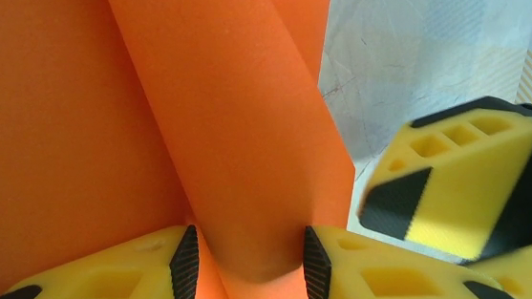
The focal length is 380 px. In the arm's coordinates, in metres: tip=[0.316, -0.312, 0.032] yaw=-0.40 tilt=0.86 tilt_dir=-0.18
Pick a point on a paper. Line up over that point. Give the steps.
Paper: pixel (234, 160)
Going straight down, the gripper lands at: (249, 244)
Offset right in the picture ≈ -0.006 m
Offset up in the picture ≈ 0.026 m
Picture right, in the arm's axes = (cos(yaw), sin(yaw)) = (cos(-0.40), sin(-0.40)) = (0.921, -0.389)
Picture up, in the arm's axes = (-sin(yaw), cos(yaw)) = (0.389, 0.921)
Move = offset right * picture right + offset up * picture up = -0.006 * (0.921, -0.389) + 0.026 * (0.389, 0.921) = (0.005, 0.026) m
Target = tip + move = (0.316, -0.312) + (0.005, 0.026) = (0.321, -0.286) m
Distance to move = sqrt(0.005^2 + 0.026^2) = 0.026 m
Lined up to begin with (within 0.02 m)? 0.026 >= 0.02, so no
